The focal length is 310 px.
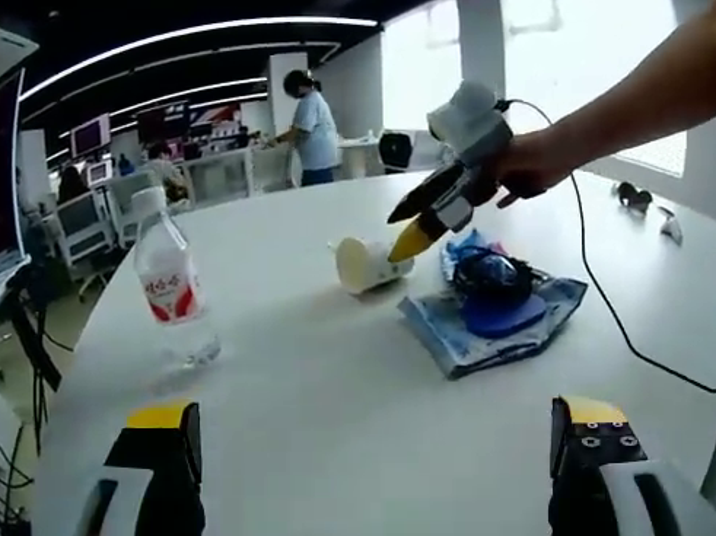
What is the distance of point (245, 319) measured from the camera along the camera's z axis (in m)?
0.348

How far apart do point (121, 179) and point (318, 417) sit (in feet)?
8.347

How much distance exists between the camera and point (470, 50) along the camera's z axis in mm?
2527

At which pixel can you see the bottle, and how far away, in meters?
(172, 286), 0.230 meters

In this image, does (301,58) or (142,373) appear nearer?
(142,373)

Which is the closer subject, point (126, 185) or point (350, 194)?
point (350, 194)

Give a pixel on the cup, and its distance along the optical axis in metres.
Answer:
(368,265), 0.349 metres

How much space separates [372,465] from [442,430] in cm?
5.9

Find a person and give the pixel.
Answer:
(308, 128)

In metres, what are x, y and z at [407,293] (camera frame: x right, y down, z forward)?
(0.062, 0.032, 0.380)

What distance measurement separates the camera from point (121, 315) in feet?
1.190

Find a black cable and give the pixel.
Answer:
[613,310]

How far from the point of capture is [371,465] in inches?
7.12

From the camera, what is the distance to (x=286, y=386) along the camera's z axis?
0.253 m

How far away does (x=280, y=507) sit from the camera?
0.151 meters

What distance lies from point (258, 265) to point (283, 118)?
17.541ft

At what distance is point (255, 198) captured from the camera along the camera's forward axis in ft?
3.133

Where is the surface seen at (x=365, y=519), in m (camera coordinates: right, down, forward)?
(0.003, 0.155, 0.144)

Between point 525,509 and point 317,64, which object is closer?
point 525,509

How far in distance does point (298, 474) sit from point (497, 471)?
0.454 ft

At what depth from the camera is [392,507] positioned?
0.150m
